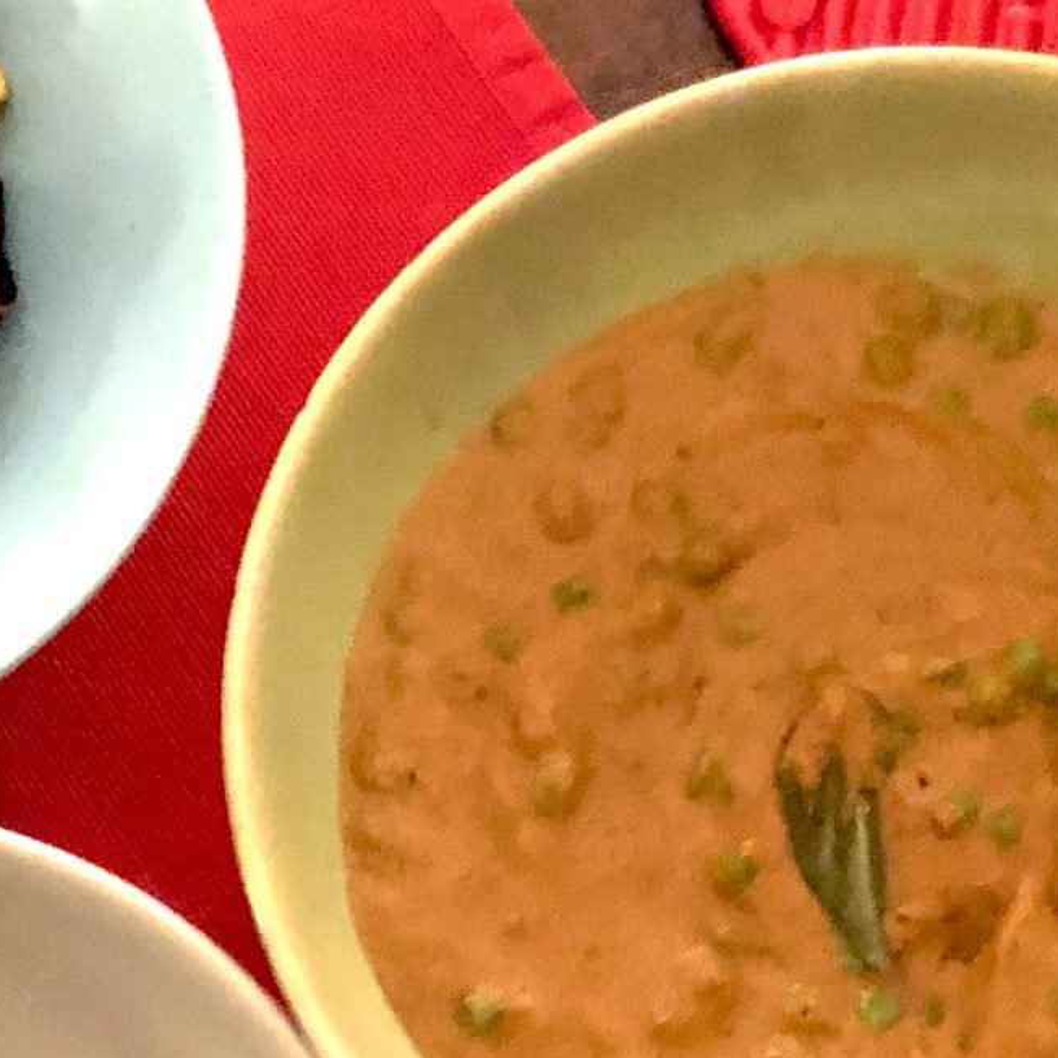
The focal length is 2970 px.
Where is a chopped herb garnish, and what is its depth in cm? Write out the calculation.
Pixel: (838, 851)
Edge pixels: (797, 721), (877, 968)
Apparent size = √((877 − 797)² + (968 − 721)²) = 260 px
True size ≈ 4.3 cm
Depth = focal length × true size / apparent size = 2970 × 4.3 / 260 = 49.1 cm
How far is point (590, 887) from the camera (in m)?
0.50
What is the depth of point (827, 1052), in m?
0.49
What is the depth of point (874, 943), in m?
0.50
